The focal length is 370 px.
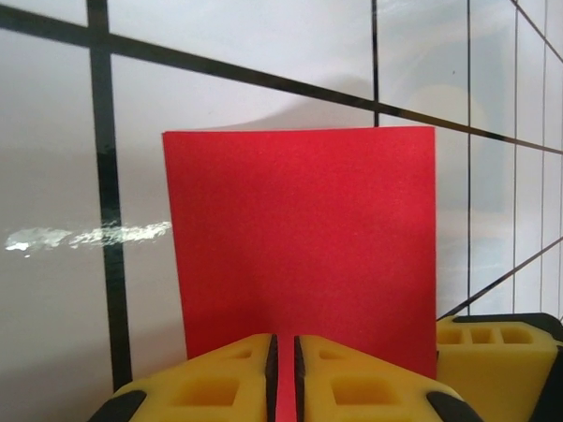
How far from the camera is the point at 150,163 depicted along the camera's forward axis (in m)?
0.079

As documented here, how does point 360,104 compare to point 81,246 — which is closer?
point 81,246

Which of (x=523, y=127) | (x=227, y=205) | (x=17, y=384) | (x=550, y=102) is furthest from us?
(x=550, y=102)

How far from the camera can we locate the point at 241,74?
0.096 metres

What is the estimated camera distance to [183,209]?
0.084 m

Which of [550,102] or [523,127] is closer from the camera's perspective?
[523,127]

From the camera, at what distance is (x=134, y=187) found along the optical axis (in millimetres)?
77

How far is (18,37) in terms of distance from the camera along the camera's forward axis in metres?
0.062

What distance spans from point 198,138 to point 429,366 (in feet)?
0.359

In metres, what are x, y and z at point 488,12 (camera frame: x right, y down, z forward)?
(0.129, -0.124, 0.231)

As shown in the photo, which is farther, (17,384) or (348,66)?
(348,66)

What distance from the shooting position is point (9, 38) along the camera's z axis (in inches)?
2.42

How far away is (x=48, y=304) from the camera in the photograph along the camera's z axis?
0.066 meters

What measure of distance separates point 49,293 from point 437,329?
0.472 feet

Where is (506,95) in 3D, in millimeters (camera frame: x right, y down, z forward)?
(160, -82, 262)

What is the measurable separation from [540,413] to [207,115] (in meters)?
0.155

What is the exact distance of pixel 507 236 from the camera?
0.270 m

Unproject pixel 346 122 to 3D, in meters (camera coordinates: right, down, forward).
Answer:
(0.022, -0.031, 0.128)

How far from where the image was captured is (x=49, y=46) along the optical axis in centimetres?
6.6

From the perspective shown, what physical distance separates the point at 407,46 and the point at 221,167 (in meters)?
0.112

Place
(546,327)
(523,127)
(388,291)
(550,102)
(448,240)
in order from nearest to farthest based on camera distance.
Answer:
(388,291) < (546,327) < (448,240) < (523,127) < (550,102)

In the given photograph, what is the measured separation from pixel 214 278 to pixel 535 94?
35.5cm
